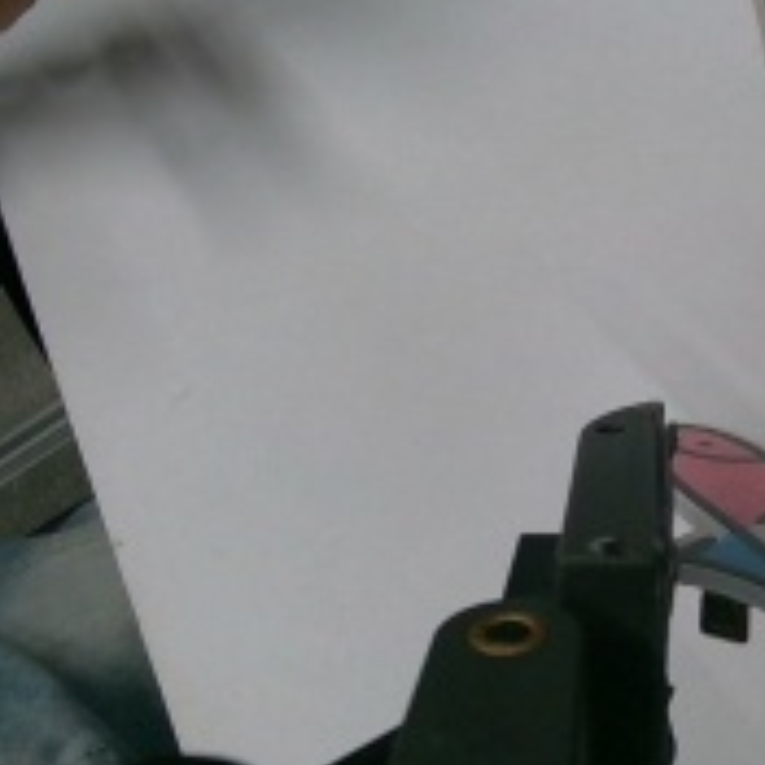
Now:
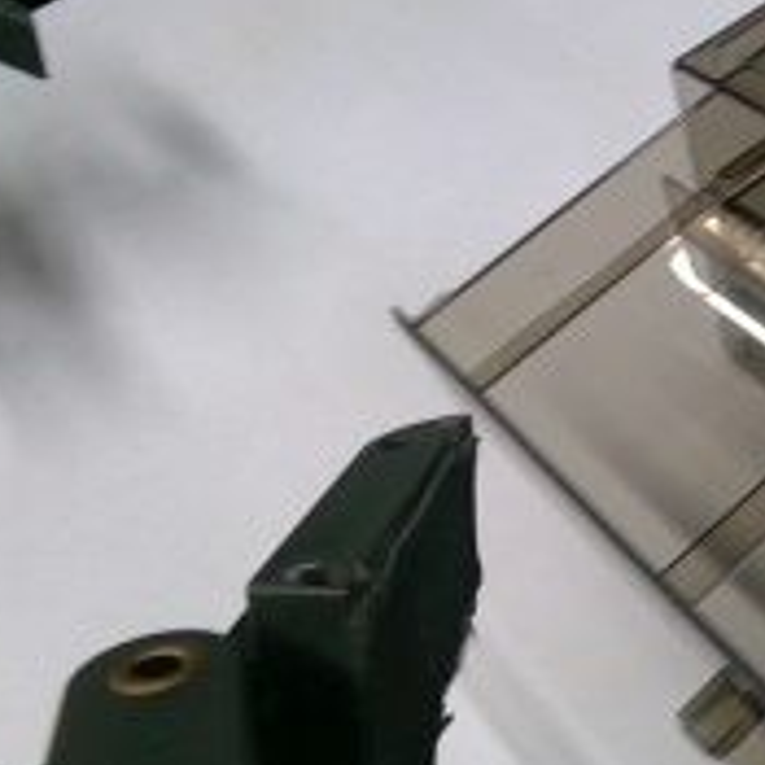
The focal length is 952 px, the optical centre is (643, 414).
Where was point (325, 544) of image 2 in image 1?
on the gripper
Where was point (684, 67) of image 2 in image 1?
out of view
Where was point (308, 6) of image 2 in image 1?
out of view
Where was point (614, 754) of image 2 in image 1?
out of view
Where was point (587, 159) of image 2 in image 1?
out of view
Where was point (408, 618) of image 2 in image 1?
on the gripper
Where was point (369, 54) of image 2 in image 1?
out of view
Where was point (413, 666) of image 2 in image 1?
on the gripper
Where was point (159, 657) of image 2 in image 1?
on the gripper
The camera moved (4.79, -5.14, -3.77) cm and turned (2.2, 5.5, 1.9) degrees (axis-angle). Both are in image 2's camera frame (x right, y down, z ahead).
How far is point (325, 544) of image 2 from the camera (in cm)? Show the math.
Same point in image 1: it moves with the camera, so can't triangulate
Depth by eye ≈ 7.5 cm
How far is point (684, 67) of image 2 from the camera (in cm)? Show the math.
Same point in image 1: out of view, so can't triangulate
Depth by eye ≈ 20.4 cm
